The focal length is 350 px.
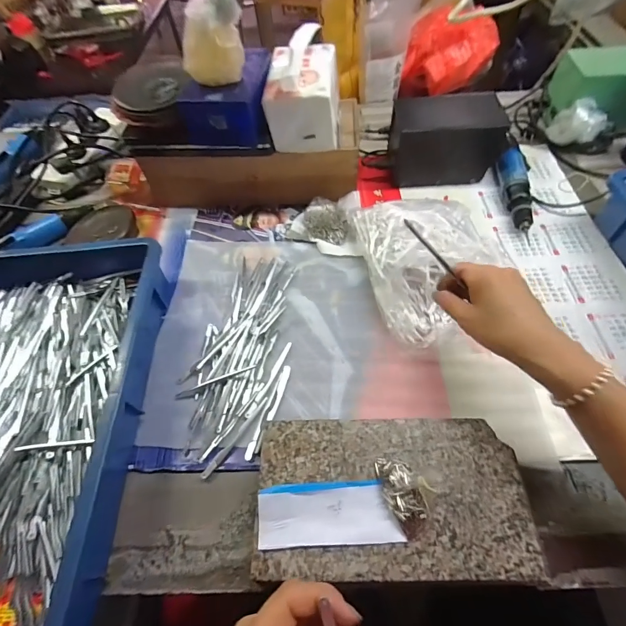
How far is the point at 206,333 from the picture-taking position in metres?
0.456

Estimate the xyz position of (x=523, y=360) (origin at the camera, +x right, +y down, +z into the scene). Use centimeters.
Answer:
(17.7, 4.0, 29.3)

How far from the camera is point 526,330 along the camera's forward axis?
29.4 cm

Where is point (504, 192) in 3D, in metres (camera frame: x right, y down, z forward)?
(0.305, -0.192, 0.555)

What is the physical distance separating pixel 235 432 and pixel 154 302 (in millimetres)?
193

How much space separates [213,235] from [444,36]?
58.0cm

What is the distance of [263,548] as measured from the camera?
0.300 m

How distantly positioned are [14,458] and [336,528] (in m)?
0.340

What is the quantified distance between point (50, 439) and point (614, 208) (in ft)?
2.490

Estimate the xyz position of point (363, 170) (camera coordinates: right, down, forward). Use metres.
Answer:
(0.089, -0.252, 0.615)

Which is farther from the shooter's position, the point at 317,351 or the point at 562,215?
the point at 562,215

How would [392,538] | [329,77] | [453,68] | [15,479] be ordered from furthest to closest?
[453,68] → [329,77] → [15,479] → [392,538]

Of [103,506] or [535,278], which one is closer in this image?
[103,506]

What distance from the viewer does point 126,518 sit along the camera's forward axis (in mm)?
350

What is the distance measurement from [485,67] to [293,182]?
1.753 feet

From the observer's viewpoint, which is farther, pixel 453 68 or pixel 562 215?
pixel 453 68

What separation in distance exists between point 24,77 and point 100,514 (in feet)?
5.578

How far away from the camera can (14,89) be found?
127.9 cm

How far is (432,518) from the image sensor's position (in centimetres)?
30.7

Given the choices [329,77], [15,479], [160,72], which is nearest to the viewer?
[15,479]

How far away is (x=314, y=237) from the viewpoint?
53.4cm

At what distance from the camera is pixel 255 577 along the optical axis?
0.957ft

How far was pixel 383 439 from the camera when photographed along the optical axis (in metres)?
0.346
